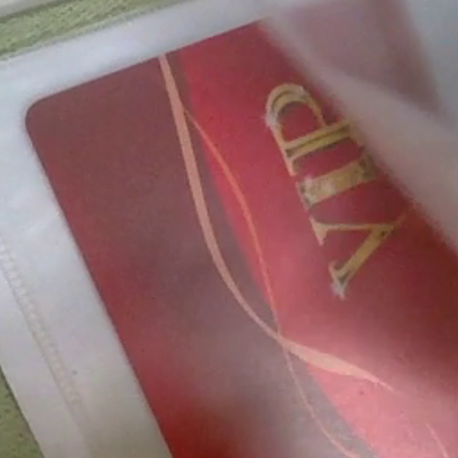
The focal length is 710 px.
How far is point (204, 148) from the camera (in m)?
0.099
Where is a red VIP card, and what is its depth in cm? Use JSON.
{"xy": [309, 339], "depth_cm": 10.1}
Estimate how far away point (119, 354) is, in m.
0.094
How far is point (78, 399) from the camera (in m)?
0.092
